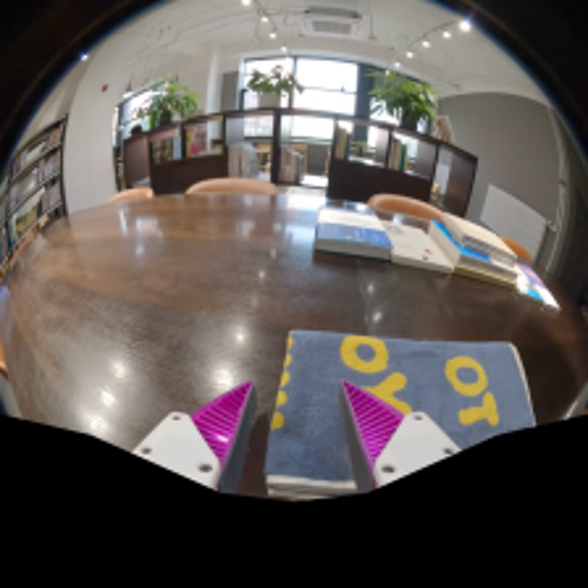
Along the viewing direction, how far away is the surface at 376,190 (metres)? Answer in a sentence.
The depth is 1.369 m.
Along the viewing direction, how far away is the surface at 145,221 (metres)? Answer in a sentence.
The depth is 0.552 m.
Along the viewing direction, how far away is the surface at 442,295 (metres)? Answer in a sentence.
The depth is 0.354 m.
